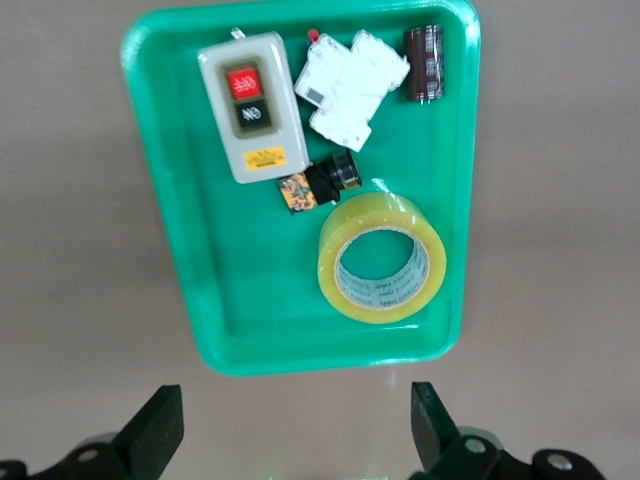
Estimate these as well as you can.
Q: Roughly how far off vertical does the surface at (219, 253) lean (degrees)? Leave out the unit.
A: 88
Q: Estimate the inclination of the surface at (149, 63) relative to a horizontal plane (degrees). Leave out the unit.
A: 54
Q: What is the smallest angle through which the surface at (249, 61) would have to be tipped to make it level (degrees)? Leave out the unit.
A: 10
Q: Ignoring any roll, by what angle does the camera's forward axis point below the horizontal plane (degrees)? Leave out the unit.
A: 66
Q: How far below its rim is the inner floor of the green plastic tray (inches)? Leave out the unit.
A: 1.1
